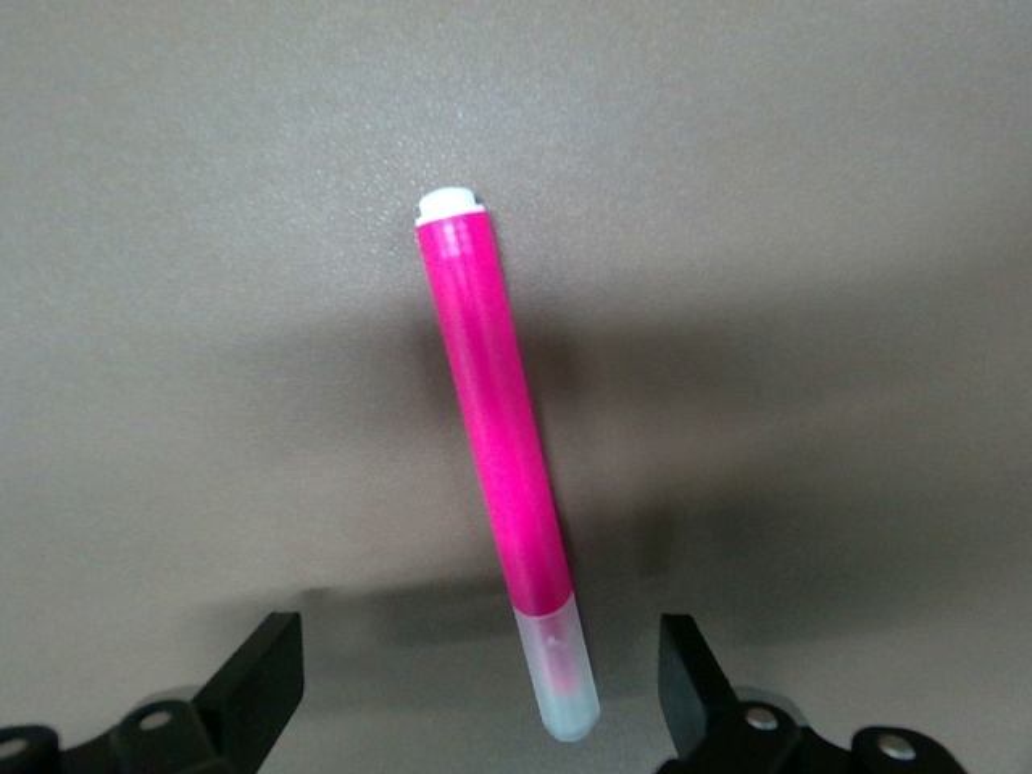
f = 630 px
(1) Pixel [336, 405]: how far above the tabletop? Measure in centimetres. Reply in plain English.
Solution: It's 0.0 centimeters up.
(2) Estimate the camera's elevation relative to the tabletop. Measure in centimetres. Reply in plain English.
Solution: The camera is at 14.0 centimeters.
